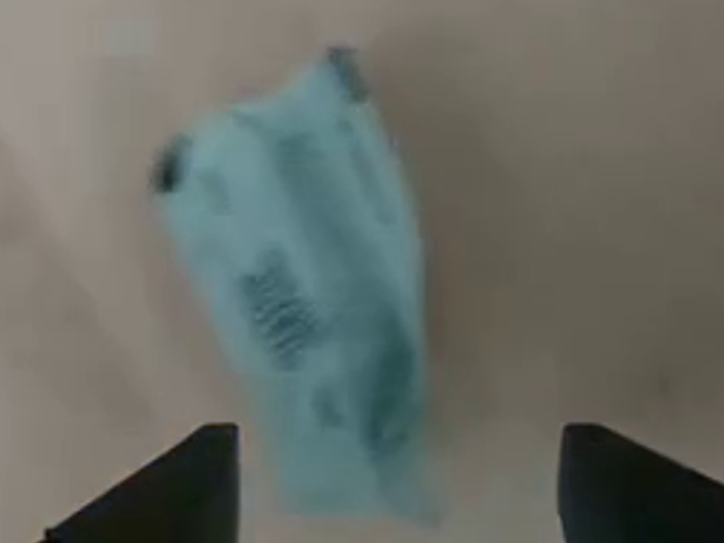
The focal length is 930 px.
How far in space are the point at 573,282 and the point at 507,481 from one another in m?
0.03

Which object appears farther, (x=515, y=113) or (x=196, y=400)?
(x=196, y=400)

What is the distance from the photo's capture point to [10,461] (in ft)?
0.48

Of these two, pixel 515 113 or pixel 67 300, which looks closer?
pixel 515 113

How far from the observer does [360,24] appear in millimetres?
110

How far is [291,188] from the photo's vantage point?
11.6 cm

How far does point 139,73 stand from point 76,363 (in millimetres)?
45

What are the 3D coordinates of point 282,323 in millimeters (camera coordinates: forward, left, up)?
(122, 11, -7)

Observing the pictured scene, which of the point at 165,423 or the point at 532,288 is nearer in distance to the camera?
the point at 532,288

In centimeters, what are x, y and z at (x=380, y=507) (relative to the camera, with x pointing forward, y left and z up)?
(12.7, -0.2, -3.2)

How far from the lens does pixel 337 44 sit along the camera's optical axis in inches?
4.39

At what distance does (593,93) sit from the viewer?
0.345 feet

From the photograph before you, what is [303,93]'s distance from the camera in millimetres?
114

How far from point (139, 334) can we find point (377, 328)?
0.118 feet

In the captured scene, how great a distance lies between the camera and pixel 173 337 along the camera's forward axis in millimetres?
130

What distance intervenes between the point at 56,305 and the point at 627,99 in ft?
0.27

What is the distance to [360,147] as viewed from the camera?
11.3cm

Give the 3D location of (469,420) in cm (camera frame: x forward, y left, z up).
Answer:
(12.0, -1.4, -1.9)

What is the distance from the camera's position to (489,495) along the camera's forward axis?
122 mm

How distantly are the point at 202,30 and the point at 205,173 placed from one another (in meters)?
0.02
